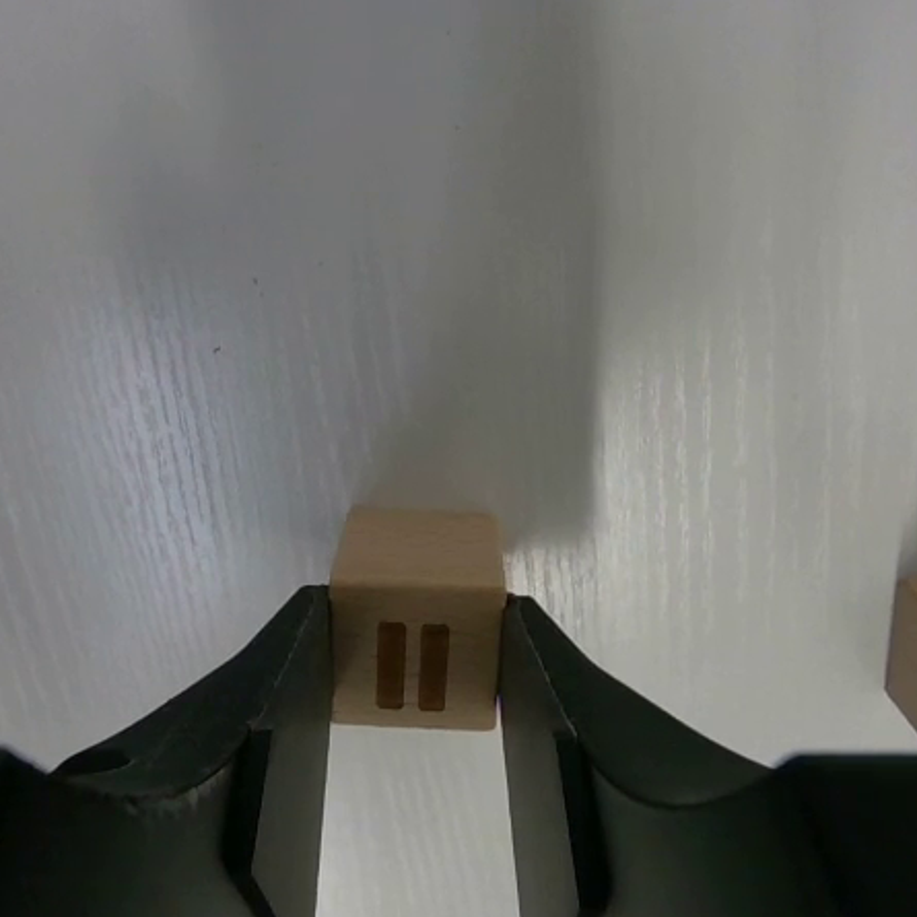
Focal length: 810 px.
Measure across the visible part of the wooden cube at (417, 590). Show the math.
Actual span ≈ 4.0 cm
Endpoints: (411, 727), (422, 511)
Span in the image = sqrt((422 - 411)^2 + (727 - 511)^2) = 216 px
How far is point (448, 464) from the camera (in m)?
0.156
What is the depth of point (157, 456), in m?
0.157
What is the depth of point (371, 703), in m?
0.144
